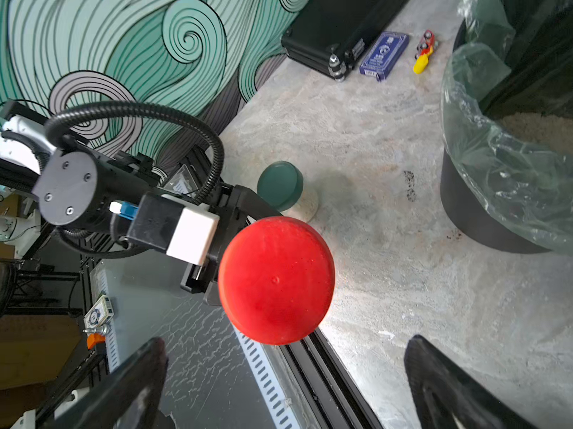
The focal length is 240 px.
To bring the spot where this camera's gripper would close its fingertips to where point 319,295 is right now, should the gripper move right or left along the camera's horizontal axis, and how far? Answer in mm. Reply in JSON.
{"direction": "right", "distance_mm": 19}

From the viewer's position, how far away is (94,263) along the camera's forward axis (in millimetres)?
779

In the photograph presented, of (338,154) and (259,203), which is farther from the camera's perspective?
(338,154)

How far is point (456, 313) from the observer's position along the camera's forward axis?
35.1 centimetres

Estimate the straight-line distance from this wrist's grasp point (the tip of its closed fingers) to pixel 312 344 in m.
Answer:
0.359

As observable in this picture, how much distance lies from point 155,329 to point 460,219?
0.655 meters

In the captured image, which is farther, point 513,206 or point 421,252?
point 421,252

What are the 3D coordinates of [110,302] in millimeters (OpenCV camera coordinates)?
(-499, 232, 669)

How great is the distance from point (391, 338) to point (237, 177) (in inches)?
17.92

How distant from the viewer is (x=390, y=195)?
1.435 ft

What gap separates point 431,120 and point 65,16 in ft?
2.257

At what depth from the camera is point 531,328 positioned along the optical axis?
31.4 cm

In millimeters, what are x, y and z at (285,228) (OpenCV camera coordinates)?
(0, 7, 130)

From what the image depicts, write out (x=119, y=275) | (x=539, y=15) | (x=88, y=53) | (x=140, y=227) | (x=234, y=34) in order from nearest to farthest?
(x=140, y=227) → (x=539, y=15) → (x=88, y=53) → (x=234, y=34) → (x=119, y=275)

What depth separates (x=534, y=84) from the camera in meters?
0.295

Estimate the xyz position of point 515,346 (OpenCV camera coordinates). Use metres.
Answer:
(0.290, 0.157, 0.316)

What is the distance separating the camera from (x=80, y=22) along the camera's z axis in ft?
1.434

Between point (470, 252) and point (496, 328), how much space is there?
0.096 m

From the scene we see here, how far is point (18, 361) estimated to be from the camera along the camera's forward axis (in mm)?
1771

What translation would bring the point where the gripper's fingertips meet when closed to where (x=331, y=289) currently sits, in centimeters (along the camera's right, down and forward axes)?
(2.6, -1.2, 3.5)

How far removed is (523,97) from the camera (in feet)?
1.041

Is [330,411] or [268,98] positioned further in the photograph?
[268,98]

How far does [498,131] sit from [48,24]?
0.676 m

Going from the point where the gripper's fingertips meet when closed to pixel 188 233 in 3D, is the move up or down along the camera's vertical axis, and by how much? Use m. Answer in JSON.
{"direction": "up", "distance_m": 0.039}

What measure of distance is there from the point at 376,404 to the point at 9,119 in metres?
0.635

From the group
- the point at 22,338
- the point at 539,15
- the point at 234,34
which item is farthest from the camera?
the point at 22,338

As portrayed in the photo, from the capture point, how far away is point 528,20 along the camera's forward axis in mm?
226
